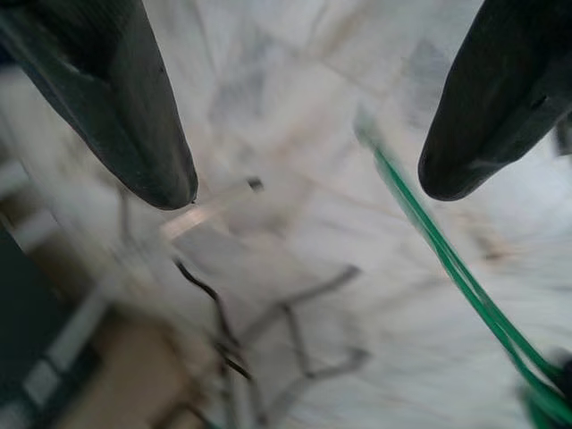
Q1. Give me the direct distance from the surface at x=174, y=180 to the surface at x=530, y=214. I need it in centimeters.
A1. 98.2

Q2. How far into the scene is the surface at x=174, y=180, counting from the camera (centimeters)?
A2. 8.8

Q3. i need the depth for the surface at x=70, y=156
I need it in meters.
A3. 1.034

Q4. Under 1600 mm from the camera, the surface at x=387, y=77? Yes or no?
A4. Yes.

